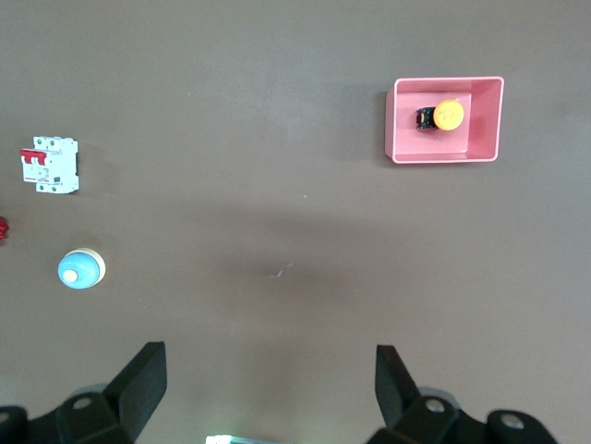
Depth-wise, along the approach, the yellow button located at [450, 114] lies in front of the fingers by 30.9 centimeters.
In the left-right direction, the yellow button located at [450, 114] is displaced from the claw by 20.8 centimeters right.
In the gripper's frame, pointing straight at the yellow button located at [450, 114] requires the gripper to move up.
